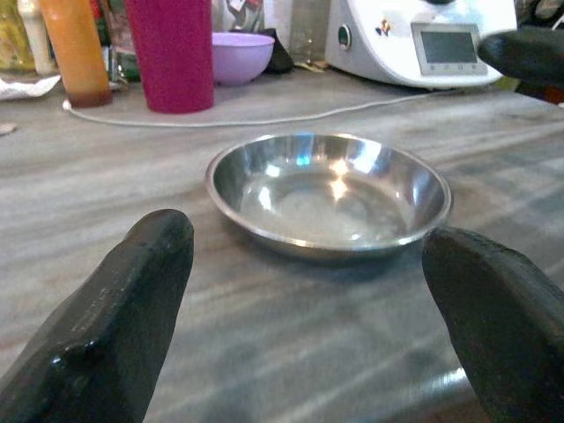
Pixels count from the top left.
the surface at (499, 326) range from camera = 69 mm
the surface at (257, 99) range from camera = 491 mm
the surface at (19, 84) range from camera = 467 mm
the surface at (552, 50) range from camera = 201 mm
